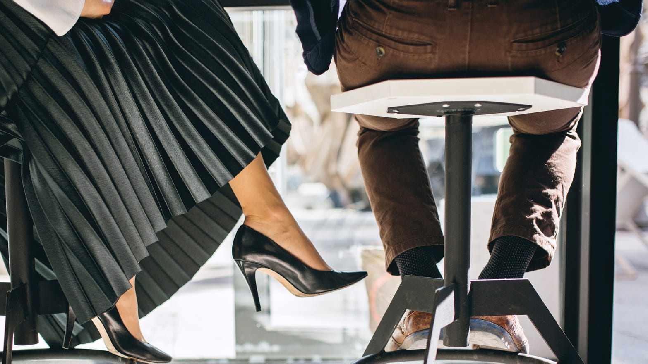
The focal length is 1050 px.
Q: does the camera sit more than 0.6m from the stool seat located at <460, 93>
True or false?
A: True.
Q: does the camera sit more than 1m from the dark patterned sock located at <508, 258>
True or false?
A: True.
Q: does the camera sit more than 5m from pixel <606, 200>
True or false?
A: False.
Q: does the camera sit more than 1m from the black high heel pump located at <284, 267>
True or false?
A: True.
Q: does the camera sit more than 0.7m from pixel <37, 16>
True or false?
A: True.
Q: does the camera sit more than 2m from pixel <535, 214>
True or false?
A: False.
